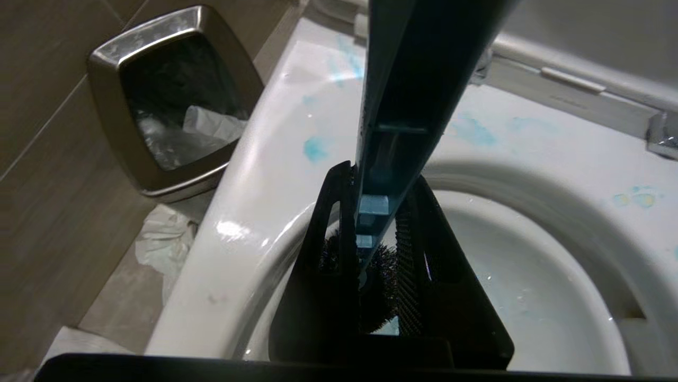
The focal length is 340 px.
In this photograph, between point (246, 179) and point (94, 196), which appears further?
point (94, 196)

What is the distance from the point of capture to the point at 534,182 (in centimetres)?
24.1

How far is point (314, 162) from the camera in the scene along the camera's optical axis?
0.233 meters

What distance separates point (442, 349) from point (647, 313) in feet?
0.845

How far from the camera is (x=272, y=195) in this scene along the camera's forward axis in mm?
226

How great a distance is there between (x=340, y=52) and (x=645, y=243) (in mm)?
243

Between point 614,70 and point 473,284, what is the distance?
0.194 metres

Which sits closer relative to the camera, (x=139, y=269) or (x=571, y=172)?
(x=571, y=172)

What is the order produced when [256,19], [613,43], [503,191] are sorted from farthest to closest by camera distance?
[256,19]
[503,191]
[613,43]

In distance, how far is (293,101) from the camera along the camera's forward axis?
24.4cm

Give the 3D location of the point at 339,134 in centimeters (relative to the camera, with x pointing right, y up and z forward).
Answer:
(-0.4, 4.0, 23.8)

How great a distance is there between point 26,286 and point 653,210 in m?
0.719

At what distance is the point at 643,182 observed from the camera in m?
0.227

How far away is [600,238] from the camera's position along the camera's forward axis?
0.787ft

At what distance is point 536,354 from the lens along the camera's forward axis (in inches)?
12.25

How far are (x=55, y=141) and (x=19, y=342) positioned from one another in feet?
1.063

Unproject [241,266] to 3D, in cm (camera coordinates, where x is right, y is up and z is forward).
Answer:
(-6.5, -4.7, 21.2)

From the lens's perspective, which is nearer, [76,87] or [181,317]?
[181,317]

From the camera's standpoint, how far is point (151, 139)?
0.392 m

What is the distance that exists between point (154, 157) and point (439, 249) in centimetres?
38.0

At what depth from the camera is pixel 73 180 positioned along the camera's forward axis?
18.75 inches

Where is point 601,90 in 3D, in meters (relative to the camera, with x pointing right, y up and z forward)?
(0.160, 0.063, 0.211)

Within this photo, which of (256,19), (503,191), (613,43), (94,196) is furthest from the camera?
(256,19)
